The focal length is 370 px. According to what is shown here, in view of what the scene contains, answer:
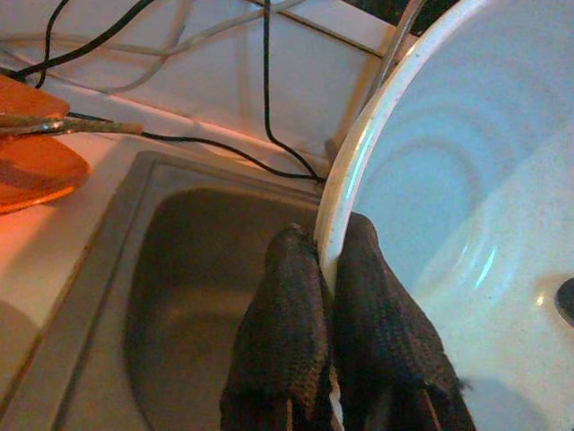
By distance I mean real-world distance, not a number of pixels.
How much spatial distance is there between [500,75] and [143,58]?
437 millimetres

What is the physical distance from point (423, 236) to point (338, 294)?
7.8 cm

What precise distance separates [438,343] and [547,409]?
123mm

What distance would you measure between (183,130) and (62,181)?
0.22 m

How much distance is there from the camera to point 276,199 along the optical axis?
441mm

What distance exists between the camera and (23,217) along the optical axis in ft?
0.84

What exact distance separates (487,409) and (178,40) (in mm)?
470

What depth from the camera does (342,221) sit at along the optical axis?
0.257 ft

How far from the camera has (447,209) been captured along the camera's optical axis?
0.14 metres

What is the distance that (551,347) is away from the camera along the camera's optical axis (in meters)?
0.15

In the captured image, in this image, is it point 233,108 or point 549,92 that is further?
point 233,108

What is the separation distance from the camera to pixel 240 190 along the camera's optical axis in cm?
42.5

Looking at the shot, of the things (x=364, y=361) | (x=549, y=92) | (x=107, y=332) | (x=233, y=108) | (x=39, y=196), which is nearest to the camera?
(x=364, y=361)

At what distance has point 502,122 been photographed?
0.440 feet

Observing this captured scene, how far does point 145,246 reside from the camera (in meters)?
0.31

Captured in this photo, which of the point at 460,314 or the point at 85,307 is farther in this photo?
the point at 85,307

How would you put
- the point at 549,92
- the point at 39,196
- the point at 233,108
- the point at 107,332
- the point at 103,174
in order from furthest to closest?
the point at 233,108 > the point at 103,174 > the point at 39,196 > the point at 107,332 > the point at 549,92

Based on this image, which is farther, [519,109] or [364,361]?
[519,109]

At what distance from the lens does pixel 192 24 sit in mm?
432

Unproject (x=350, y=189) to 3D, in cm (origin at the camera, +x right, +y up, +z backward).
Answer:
(1.2, 0.6, -7.8)

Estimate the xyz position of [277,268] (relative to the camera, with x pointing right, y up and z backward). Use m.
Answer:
(-0.003, -0.010, -0.072)

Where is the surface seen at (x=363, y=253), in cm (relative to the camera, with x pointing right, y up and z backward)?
(1.5, -0.8, -7.5)
